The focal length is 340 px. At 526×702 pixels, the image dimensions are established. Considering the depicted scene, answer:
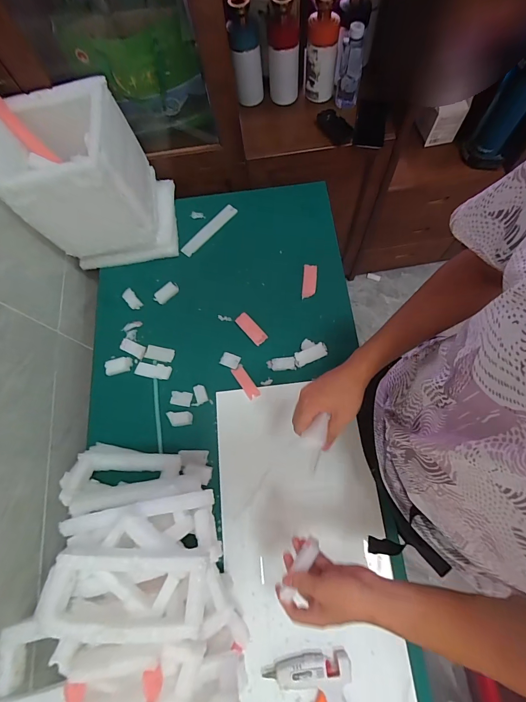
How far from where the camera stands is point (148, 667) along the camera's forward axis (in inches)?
16.23

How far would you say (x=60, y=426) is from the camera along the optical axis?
743 mm

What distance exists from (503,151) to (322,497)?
1.06 meters

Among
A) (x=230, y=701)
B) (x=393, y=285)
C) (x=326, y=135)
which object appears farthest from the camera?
(x=393, y=285)

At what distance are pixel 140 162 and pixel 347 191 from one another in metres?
0.58

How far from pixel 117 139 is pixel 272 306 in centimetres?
44.7

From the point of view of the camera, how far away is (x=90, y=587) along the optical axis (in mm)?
472

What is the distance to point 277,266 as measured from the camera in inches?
32.46

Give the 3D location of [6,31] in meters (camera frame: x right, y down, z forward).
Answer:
(-0.406, -0.509, 0.524)

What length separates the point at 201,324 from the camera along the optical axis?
0.78 metres

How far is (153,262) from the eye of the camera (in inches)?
32.29

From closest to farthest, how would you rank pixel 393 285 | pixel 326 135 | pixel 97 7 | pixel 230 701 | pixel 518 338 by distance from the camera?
pixel 518 338, pixel 230 701, pixel 97 7, pixel 326 135, pixel 393 285

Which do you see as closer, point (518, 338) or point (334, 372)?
point (518, 338)

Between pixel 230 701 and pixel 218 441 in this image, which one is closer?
pixel 230 701

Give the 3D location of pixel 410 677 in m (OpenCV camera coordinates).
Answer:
(0.235, 0.512, 0.564)

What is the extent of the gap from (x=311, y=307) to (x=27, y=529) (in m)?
0.67

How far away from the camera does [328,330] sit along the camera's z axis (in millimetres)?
739

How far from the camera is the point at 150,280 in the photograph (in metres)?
0.81

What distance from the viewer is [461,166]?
3.229 ft

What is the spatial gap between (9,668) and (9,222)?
67.8cm

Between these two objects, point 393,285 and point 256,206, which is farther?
point 393,285

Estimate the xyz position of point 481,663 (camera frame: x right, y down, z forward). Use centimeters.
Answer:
(21.7, 30.5, 34.7)

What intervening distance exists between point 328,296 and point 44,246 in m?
0.62
